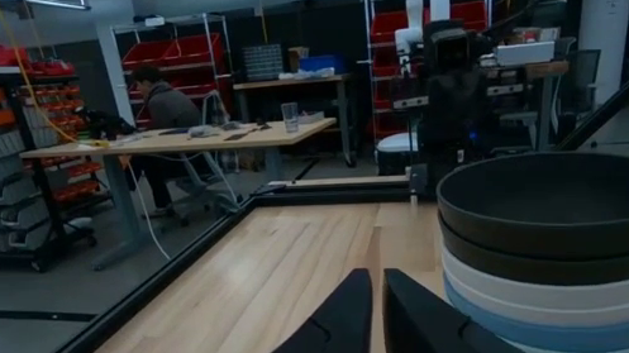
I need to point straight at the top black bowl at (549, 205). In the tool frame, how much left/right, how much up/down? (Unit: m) It's 0.16 m right and 0.05 m down in the gripper's frame.
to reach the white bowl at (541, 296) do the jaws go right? yes
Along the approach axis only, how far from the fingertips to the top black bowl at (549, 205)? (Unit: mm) Approx. 229 mm.
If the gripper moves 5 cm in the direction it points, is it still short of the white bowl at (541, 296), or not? yes
